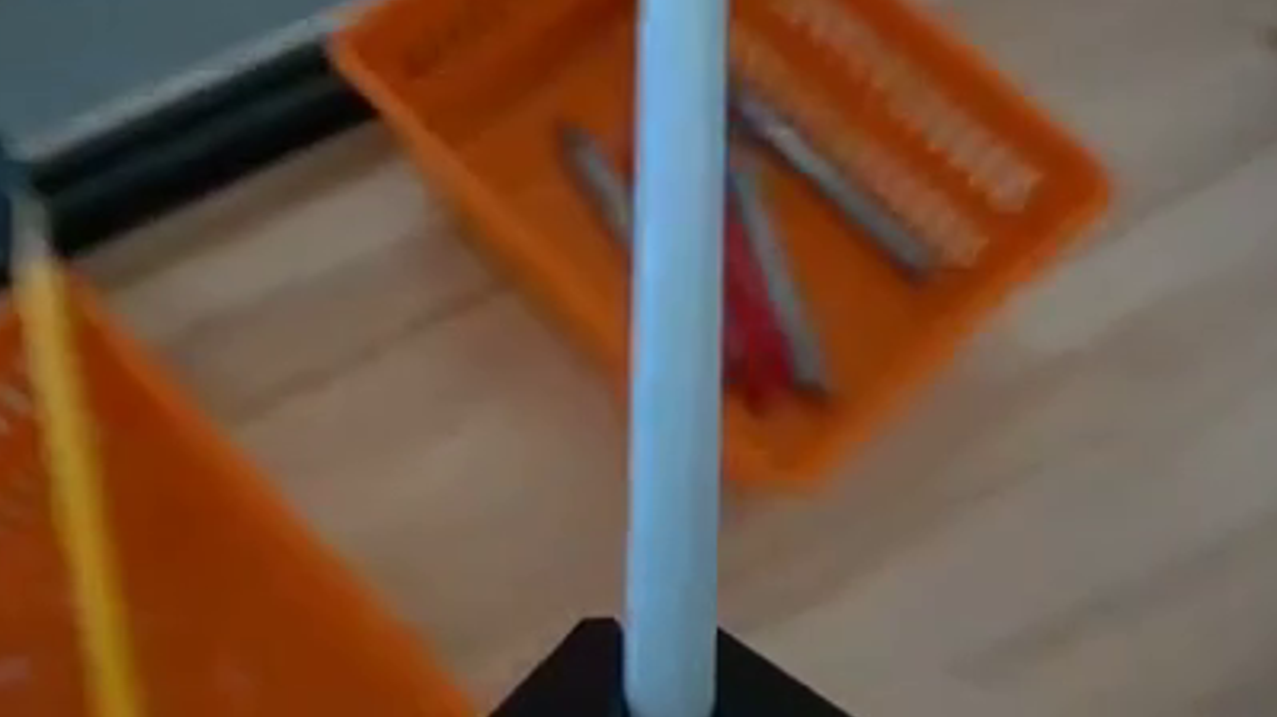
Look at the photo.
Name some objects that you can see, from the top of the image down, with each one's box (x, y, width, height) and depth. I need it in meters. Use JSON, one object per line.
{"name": "gray pen", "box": [730, 86, 208, 192], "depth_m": 0.280}
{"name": "gray pen", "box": [727, 157, 105, 240], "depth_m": 0.276}

